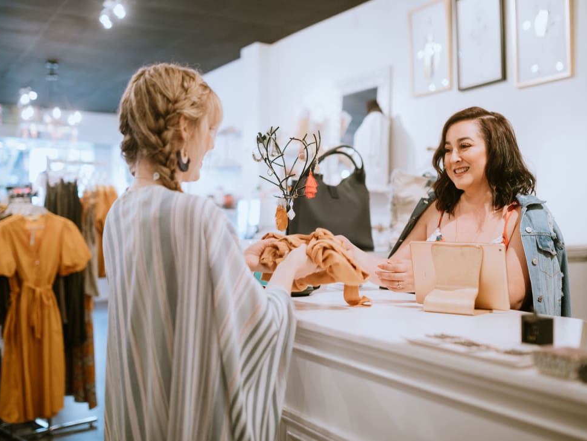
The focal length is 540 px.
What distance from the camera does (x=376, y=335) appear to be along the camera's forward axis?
125cm

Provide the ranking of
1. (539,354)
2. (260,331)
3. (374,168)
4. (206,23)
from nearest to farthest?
1. (539,354)
2. (260,331)
3. (374,168)
4. (206,23)

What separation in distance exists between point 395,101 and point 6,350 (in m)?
3.58

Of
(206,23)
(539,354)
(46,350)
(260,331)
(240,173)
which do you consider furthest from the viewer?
(240,173)

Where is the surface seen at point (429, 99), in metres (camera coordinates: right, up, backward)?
(1.12, 1.00, -4.47)

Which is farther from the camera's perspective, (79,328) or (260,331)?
(79,328)

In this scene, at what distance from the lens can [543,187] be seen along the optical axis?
368 centimetres

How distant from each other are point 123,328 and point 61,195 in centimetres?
306

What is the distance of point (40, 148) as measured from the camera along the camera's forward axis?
10.5 meters

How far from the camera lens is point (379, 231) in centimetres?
485

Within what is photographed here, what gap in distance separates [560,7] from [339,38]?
234 cm

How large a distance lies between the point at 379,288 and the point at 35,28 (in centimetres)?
522

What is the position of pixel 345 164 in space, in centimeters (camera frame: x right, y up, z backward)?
(50, 53, -516)

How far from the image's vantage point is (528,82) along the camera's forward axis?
3700 millimetres

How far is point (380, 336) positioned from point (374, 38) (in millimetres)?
4262

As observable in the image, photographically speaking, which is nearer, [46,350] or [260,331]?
[260,331]

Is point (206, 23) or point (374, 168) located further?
point (206, 23)

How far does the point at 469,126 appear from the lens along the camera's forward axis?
207cm

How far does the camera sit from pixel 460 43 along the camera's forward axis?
415 cm

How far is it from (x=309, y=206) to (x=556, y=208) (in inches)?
77.1

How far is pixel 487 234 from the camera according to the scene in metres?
2.05

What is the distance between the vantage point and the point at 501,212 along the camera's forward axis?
2053 mm

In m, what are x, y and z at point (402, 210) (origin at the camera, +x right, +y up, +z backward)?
(0.78, 0.07, -3.89)
